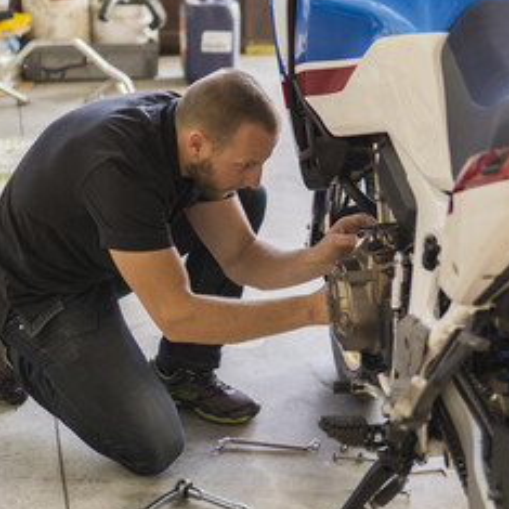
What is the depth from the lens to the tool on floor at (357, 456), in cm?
259.2
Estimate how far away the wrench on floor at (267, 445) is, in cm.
266.0
